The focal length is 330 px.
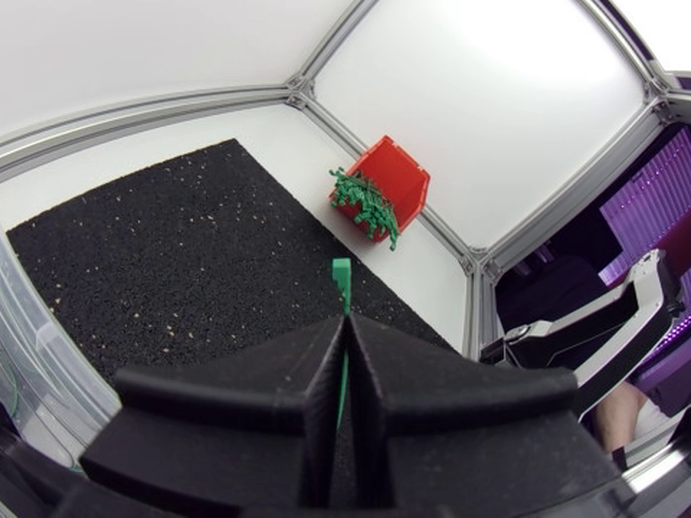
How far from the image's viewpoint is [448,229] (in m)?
0.86

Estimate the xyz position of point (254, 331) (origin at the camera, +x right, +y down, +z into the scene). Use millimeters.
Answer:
(-100, 81, 343)

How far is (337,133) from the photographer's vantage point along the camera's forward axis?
0.81m

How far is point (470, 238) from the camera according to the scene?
86.6 cm

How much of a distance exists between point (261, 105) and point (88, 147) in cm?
44.5

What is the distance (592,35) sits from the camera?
0.48 meters

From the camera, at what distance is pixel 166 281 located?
30.5 centimetres

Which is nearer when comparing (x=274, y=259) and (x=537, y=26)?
(x=274, y=259)

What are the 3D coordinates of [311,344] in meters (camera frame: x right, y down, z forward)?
(-0.008, 0.020, 0.073)

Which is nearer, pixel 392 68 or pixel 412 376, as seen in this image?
pixel 412 376

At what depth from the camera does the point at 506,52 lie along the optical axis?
1.972 feet

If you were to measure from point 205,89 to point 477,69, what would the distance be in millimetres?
619

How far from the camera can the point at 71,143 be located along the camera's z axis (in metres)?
0.29

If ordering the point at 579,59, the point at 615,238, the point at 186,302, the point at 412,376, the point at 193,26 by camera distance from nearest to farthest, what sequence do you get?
the point at 412,376 → the point at 186,302 → the point at 193,26 → the point at 579,59 → the point at 615,238

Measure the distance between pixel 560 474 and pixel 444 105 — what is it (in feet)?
2.73

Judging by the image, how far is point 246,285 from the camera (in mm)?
373

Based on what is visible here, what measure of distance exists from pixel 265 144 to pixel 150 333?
0.45 meters

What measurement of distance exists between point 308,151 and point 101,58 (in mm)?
489

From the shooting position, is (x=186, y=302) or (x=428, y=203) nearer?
(x=186, y=302)

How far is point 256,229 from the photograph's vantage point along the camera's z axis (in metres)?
0.44

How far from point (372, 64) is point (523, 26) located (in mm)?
408

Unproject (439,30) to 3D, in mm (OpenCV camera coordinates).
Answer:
(232, -550, 629)

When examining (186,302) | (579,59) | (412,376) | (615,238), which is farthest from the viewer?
(615,238)
